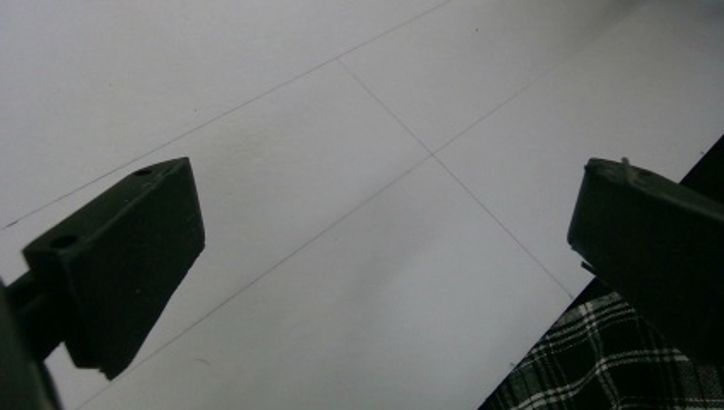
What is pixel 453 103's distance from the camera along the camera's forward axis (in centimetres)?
23.9

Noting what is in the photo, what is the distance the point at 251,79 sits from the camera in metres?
0.229

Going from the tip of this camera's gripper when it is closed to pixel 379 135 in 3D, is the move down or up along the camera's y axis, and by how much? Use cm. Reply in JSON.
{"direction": "up", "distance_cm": 3.7}

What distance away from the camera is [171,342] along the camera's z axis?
16.1cm

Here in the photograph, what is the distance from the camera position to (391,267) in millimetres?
187

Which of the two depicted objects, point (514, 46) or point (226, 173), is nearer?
point (226, 173)

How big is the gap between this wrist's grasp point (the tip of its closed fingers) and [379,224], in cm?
9.1

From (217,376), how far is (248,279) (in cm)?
4.3

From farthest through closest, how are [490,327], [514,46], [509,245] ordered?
[514,46] > [509,245] > [490,327]

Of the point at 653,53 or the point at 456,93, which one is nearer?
the point at 456,93

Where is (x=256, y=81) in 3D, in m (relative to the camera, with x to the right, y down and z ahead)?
(-0.065, -0.077, 0.228)

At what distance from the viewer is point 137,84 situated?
0.713 ft

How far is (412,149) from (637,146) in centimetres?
15.4

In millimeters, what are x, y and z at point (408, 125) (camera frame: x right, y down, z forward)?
(29, -49, 227)

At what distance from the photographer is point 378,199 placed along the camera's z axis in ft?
0.667

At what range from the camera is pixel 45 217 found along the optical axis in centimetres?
17.8

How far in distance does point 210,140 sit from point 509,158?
176 millimetres

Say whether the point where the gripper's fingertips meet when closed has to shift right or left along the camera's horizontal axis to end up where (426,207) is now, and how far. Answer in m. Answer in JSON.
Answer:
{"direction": "right", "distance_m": 0.030}

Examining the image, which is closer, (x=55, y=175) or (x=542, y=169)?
(x=55, y=175)

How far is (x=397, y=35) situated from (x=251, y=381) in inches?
9.13

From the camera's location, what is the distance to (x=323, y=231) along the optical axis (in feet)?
0.628

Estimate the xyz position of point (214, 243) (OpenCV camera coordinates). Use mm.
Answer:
(-73, 19, 182)

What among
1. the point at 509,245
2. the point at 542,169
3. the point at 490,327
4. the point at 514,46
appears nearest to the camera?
the point at 490,327

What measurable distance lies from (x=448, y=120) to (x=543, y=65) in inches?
3.72

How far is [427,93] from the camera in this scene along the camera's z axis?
9.46 inches

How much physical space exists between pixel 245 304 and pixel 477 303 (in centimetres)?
11.2

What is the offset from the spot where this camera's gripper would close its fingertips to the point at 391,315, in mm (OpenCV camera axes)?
(9, 57, 69)
